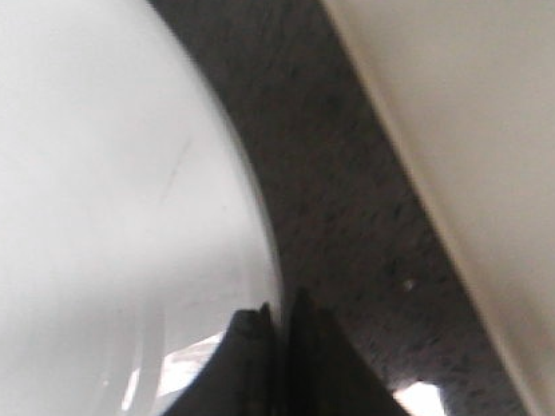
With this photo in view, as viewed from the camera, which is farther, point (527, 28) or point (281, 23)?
point (281, 23)

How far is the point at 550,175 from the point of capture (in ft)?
0.618

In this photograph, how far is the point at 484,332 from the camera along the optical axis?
0.194 meters

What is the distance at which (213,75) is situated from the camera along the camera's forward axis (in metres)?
0.219

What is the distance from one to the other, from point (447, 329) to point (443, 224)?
1.27 inches

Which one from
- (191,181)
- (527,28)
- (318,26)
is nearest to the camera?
(191,181)

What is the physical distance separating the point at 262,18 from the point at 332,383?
15.2 centimetres

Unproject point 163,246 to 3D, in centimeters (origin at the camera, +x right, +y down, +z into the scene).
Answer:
(-2.8, 1.0, 16.5)

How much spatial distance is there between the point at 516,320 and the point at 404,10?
3.88 inches

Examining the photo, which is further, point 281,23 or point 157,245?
point 281,23

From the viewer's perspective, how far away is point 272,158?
21.3 centimetres

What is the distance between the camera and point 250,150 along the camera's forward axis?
216mm

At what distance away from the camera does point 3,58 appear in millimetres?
168

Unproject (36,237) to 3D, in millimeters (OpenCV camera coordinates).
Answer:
(-62, 8, 170)

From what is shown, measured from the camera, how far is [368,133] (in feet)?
0.672

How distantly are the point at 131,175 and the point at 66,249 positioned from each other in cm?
2.6

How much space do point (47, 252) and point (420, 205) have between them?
4.25 inches

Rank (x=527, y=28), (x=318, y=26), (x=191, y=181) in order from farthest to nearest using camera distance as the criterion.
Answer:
(x=318, y=26) → (x=527, y=28) → (x=191, y=181)

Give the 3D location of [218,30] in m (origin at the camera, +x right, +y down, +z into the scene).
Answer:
(-0.020, -0.059, 0.219)

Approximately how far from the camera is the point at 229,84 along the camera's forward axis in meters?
0.218

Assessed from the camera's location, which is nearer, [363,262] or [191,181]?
[191,181]

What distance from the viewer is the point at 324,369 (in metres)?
0.095

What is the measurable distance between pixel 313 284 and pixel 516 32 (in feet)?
0.317
